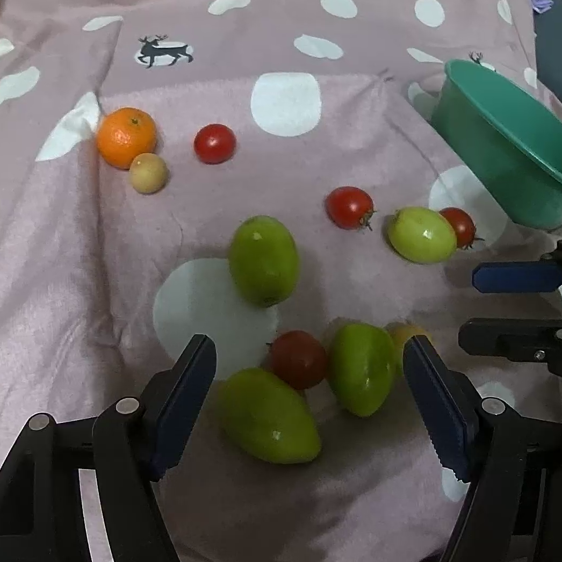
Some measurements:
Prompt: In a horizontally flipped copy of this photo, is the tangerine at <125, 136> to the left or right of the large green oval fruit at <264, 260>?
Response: right

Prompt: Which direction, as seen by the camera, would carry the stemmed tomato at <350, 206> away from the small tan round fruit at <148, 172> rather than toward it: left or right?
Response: right

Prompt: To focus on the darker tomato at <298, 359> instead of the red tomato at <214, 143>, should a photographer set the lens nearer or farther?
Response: nearer

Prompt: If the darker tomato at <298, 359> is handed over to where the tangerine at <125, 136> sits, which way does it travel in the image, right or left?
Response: left

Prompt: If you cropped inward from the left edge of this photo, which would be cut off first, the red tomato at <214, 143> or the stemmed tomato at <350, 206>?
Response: the red tomato

